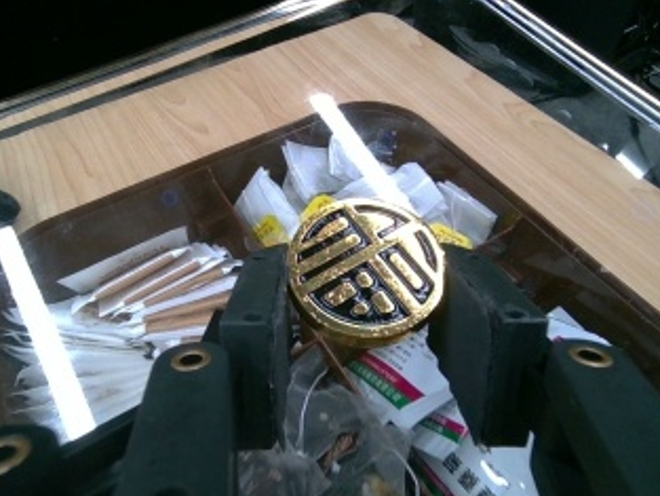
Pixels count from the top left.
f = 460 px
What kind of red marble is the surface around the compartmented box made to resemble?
It resembles light wood, not red marble.
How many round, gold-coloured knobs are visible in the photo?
There is one round, gold-coloured knob.
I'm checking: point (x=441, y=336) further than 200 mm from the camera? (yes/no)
no
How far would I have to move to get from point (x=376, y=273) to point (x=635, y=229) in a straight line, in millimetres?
about 293 mm
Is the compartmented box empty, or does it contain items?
The compartmented box contains items, including many small packets.
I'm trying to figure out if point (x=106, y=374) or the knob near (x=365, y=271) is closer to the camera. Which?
the knob near (x=365, y=271)
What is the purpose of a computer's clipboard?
A clipboard temporarily stores copied or cut data so that it can be pasted elsewhere.
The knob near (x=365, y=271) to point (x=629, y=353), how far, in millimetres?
about 178 mm
